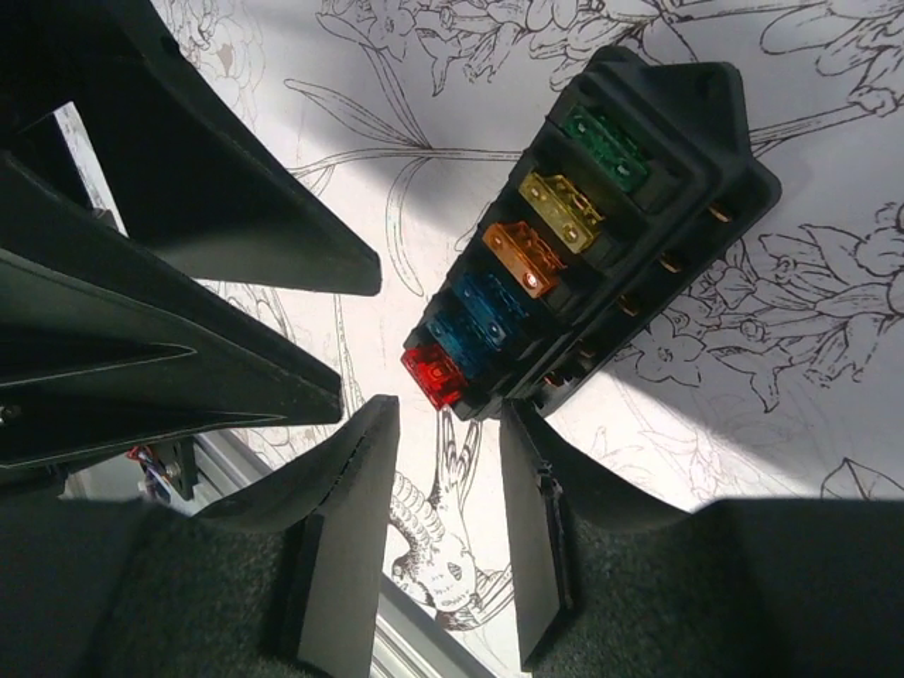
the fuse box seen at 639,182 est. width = 4.8 centimeters
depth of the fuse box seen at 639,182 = 10.4 centimeters
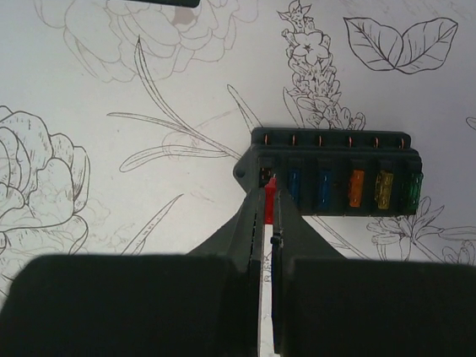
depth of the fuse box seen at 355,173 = 17.0 centimeters
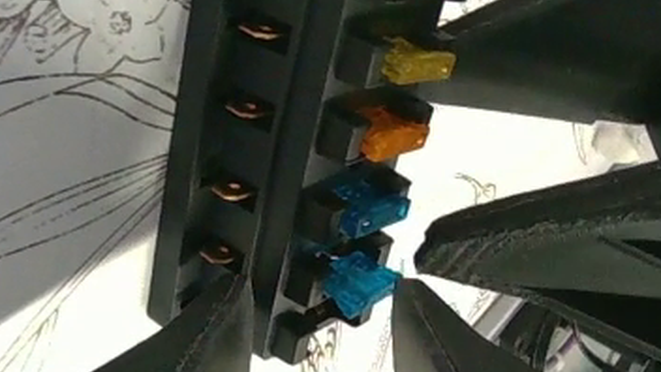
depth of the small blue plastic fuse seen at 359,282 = 14.9 centimeters
